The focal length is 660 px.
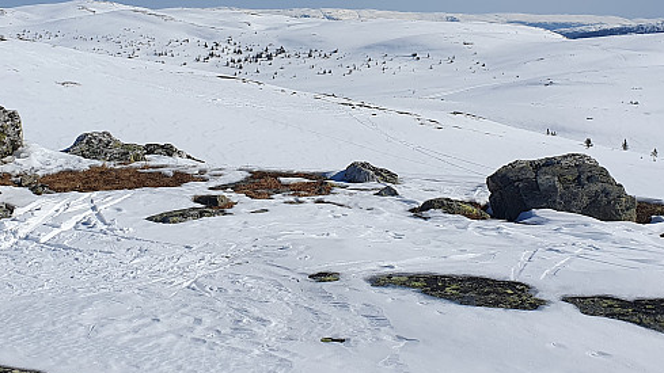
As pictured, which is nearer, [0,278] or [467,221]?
[0,278]

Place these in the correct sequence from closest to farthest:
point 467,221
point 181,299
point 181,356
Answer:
point 181,356 → point 181,299 → point 467,221

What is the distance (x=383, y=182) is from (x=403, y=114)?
1614cm

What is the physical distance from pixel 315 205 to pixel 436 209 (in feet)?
7.80

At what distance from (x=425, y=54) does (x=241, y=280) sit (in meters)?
62.7

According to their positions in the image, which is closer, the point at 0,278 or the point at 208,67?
the point at 0,278

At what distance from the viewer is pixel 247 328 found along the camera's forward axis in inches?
270

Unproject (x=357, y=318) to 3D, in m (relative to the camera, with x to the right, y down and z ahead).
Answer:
(0.28, 1.36, 7.08)

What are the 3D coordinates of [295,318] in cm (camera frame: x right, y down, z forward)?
(-38, 137, 716)

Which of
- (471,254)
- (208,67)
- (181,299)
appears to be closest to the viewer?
(181,299)

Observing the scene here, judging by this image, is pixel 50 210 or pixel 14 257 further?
pixel 50 210

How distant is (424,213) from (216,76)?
32180 mm

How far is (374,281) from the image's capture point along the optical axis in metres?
8.30

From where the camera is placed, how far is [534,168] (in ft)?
44.7

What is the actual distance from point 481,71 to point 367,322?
5434cm

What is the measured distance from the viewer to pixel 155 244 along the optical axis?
1031cm

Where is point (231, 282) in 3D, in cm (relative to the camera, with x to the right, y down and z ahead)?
(-125, 118, 846)

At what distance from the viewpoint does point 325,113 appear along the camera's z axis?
30494 mm

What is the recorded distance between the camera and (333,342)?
6444 millimetres

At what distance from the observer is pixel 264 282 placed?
8.42 metres

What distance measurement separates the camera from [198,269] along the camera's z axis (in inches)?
358

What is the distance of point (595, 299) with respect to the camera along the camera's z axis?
7448 millimetres

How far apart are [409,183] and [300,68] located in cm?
4707
